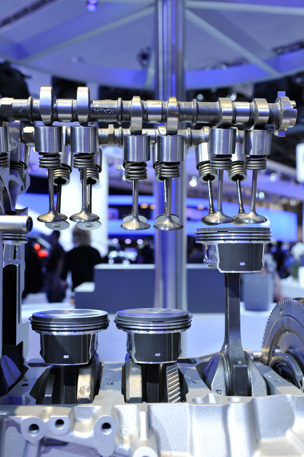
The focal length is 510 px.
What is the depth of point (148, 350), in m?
0.552
